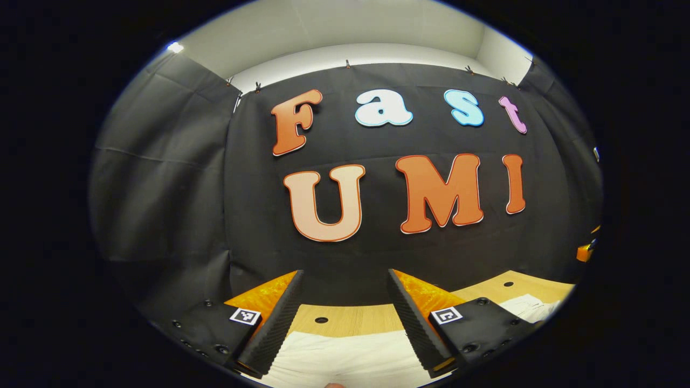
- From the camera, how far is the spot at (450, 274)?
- 58.2 cm.
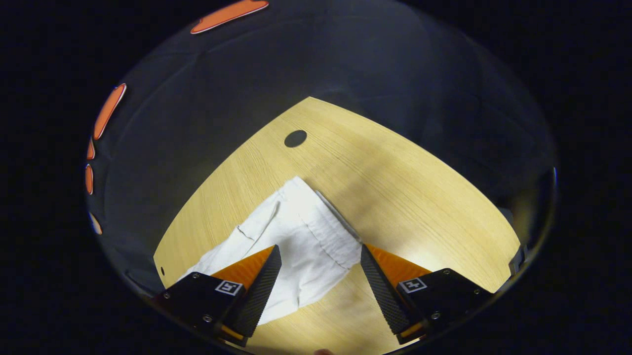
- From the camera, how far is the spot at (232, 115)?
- 32.8 cm.
